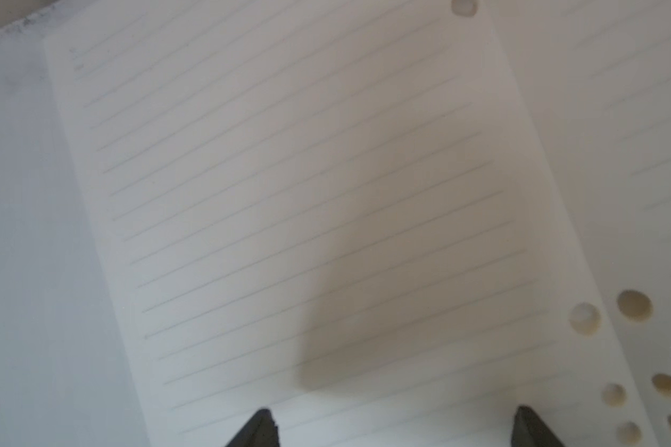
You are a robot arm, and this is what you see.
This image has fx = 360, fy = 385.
**Question:** To keep a tool well away from the notebook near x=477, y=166, on which side of the lined page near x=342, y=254 should it wait, right or left in the image?
**Answer:** Left.

**Question:** With x growing to the right, is centre_x minus the notebook's x greater than zero?
**Answer:** No.

